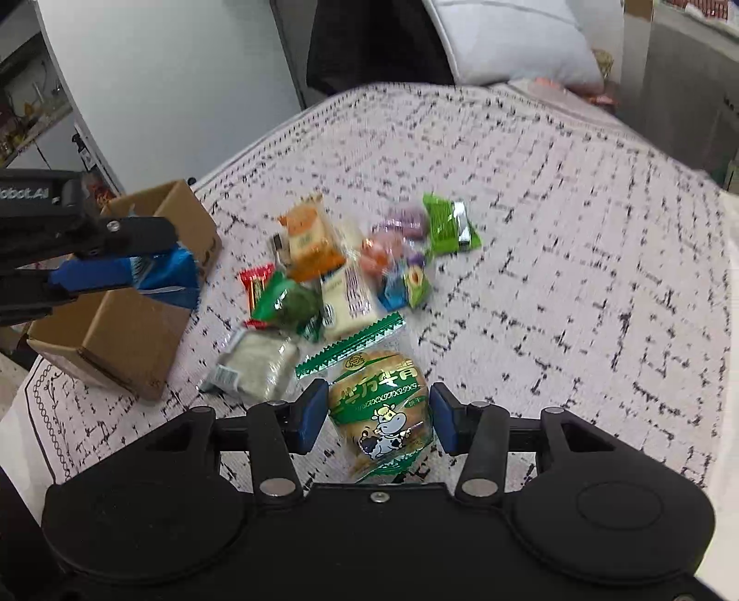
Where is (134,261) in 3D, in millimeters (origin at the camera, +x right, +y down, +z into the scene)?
(-115, -20, 131)

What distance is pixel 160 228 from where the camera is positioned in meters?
0.124

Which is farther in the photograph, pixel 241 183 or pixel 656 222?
pixel 241 183

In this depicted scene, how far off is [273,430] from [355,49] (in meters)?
0.616

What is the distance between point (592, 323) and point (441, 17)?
0.525m

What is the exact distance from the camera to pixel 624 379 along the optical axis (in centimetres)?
17.9

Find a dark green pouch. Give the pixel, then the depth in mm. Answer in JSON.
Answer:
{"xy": [287, 301], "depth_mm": 243}

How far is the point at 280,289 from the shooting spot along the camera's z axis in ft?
0.808

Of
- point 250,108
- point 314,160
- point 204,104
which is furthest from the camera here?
point 250,108

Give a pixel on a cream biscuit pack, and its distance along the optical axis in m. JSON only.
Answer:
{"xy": [347, 296], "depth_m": 0.237}

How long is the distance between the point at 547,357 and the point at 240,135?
1529 mm

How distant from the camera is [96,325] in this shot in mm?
188

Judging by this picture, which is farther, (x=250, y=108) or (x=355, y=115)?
(x=250, y=108)

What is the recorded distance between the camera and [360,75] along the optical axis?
53.1cm

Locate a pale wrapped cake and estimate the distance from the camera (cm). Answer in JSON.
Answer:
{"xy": [257, 368], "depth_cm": 22.3}

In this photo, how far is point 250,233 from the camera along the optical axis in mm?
353

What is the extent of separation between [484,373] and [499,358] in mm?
14

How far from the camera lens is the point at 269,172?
1.388ft

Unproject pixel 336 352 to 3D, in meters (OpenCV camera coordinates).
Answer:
(-0.018, 0.020, 0.144)

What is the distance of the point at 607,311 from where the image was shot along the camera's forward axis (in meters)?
0.207
